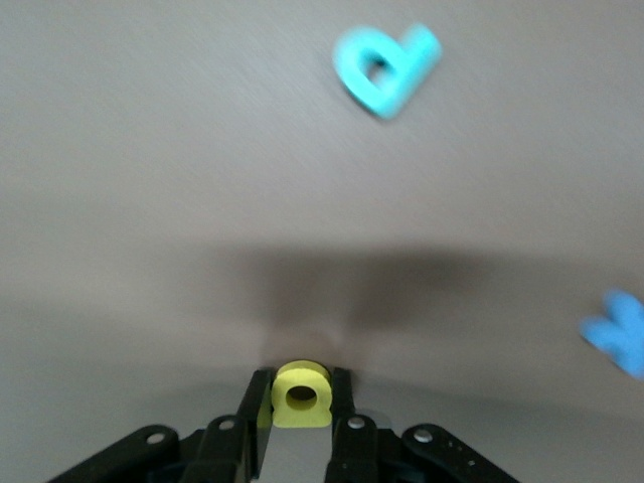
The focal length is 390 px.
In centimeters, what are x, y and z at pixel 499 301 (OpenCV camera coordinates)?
(6.7, 2.1, 14.9)

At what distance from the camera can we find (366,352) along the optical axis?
0.511 ft

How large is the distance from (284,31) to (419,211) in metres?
0.081

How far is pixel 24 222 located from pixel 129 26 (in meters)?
0.087

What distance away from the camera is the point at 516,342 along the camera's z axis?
152 mm

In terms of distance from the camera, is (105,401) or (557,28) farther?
(105,401)

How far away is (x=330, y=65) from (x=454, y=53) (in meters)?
0.044

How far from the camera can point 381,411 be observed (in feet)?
0.523

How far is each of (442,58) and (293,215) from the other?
0.077 meters

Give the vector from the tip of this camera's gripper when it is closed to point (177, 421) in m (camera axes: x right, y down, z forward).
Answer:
(-0.053, 0.013, 0.001)

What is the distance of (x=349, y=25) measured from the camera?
137mm

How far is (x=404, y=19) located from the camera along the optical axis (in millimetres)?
135

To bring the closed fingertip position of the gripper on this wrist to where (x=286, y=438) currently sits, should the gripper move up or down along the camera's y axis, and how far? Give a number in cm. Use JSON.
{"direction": "down", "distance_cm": 1.9}

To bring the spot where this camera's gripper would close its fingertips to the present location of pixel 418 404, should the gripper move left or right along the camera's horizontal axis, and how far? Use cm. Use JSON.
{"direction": "right", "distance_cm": 4.8}

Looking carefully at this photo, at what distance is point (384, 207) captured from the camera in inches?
5.75

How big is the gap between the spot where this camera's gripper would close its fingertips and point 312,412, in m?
0.016

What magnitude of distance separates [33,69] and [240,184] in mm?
89

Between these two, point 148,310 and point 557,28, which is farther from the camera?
point 148,310

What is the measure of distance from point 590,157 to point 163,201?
15.9 centimetres

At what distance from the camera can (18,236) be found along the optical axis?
156 mm

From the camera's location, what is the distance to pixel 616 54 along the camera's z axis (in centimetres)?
13.3

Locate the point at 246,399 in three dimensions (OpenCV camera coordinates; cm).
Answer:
(-2.8, 5.4, 13.5)

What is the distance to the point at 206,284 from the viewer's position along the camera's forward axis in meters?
0.155

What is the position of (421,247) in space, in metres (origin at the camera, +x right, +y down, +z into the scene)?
(0.036, 0.000, 0.148)
